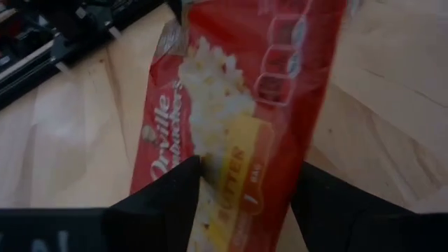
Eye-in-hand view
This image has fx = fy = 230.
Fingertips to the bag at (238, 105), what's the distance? The distance from the fingertips to the bag at (238, 105) is 3.3 cm.
